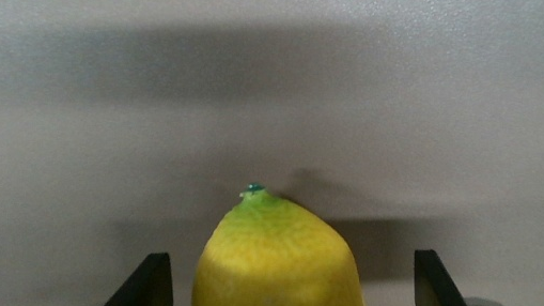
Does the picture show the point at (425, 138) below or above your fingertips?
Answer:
above
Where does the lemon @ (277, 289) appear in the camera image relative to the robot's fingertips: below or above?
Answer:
below
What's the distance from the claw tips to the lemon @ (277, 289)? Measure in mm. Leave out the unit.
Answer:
41
